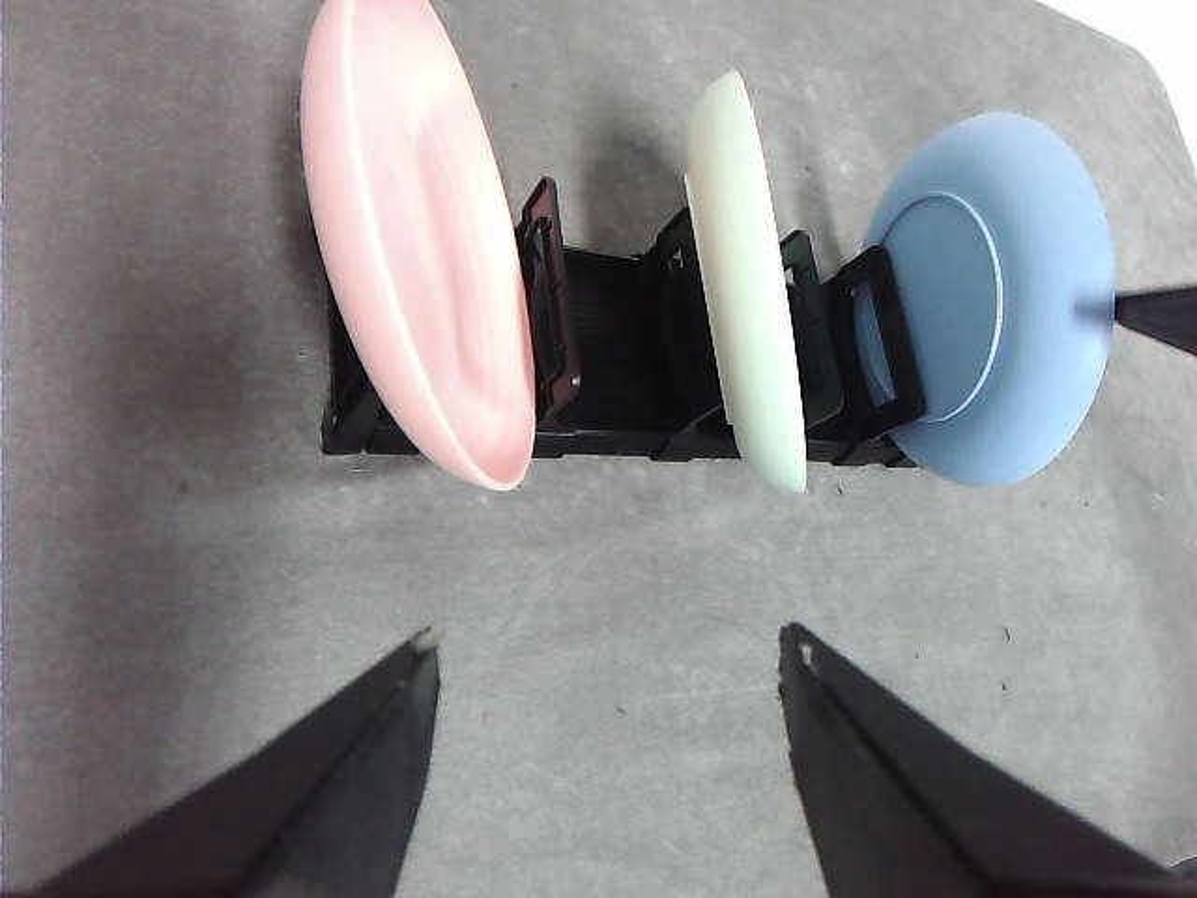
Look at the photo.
With the pink plate seen at (404, 188) as the reference, is the blue plate seen at (992, 225) to its left or right in the image?
right
Is the blue plate seen at (992, 225) under 0.05 meters wide?
no
